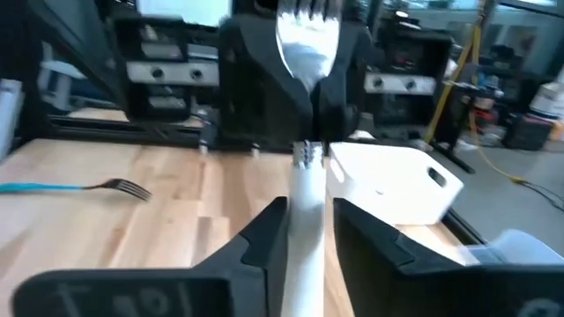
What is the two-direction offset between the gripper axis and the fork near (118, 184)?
left by 10.2 inches, down by 5.0 inches
